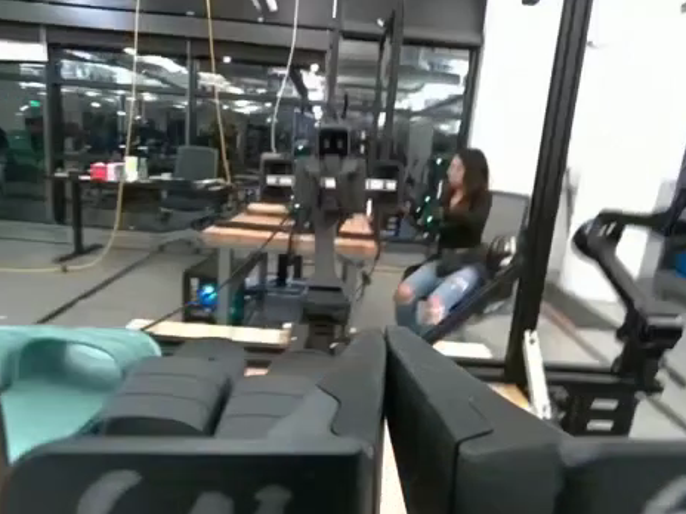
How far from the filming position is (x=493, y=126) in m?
5.058

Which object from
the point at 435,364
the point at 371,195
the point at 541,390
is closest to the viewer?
the point at 435,364

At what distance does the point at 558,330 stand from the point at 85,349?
13.534 feet

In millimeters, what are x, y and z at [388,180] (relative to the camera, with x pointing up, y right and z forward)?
(109, 64, 688)

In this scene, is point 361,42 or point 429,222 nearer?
point 429,222

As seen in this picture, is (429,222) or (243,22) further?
(243,22)

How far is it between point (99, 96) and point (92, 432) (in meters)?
5.168

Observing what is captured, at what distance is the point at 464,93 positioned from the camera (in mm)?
5195

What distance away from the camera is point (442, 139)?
525.4 centimetres

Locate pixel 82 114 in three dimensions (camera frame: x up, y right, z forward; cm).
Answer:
(140.5, -257.1, 469.3)

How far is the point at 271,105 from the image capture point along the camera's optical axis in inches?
194.49

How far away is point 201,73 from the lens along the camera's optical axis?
15.958 feet

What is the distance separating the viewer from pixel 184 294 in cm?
279.5

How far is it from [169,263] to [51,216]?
1488 mm

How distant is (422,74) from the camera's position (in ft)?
17.188

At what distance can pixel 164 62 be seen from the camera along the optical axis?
188.63 inches

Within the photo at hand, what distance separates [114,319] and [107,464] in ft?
10.987

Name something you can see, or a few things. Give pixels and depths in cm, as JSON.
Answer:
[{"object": "seated person", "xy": [459, 229], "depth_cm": 275.7}]
